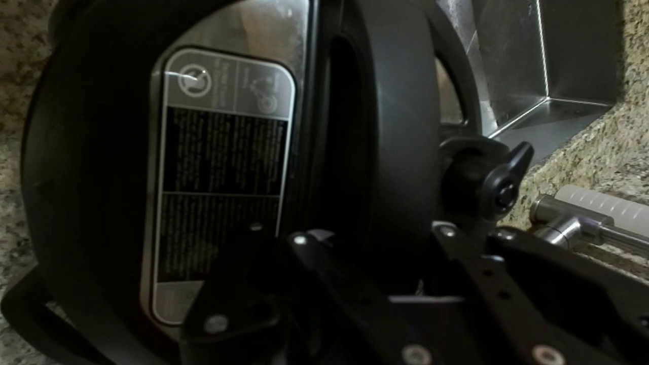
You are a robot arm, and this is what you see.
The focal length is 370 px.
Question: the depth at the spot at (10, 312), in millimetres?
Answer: approximately 178 millimetres

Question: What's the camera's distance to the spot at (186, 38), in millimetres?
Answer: approximately 128 millimetres

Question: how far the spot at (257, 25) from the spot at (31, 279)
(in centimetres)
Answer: approximately 16.9 centimetres

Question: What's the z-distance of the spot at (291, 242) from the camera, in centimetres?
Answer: approximately 12.1 centimetres

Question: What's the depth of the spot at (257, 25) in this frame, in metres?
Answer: approximately 0.135 metres

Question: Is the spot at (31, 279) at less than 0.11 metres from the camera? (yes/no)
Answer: no

